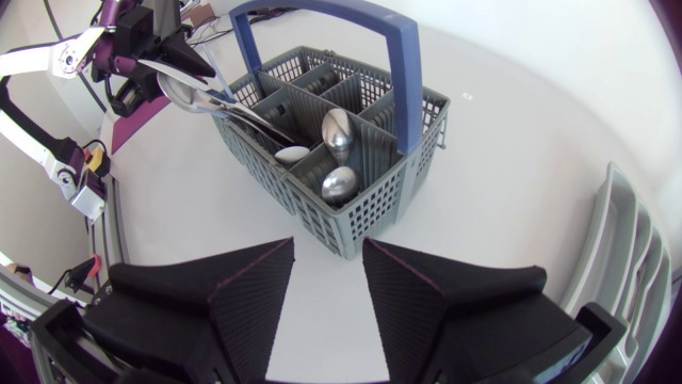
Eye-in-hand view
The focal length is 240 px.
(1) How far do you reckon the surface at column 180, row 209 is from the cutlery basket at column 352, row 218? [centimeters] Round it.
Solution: 29cm
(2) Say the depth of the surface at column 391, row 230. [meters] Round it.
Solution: 0.25m
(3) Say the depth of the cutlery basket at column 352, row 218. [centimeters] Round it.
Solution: 17cm
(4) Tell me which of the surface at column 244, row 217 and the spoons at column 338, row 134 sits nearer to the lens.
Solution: The spoons at column 338, row 134
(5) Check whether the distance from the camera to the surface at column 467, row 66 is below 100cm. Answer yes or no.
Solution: Yes
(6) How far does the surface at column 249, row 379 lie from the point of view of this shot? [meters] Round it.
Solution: 0.06m
